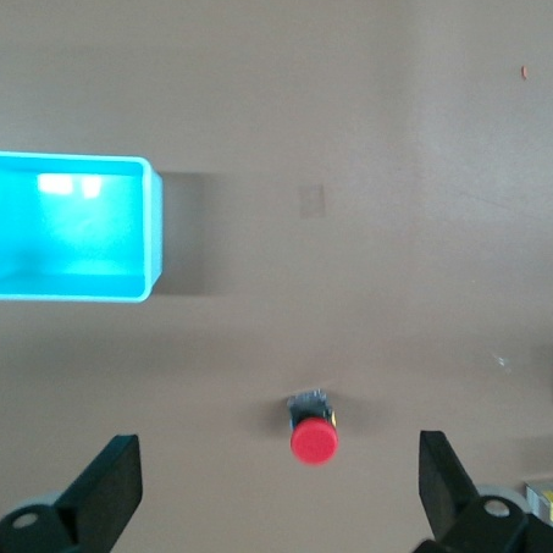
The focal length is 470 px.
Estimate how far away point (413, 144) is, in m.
0.43
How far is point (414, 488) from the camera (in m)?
0.48
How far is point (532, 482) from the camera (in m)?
0.49
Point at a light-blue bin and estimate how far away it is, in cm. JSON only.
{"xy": [42, 226], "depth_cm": 41.5}
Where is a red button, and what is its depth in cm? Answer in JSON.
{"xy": [315, 437], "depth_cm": 38.1}
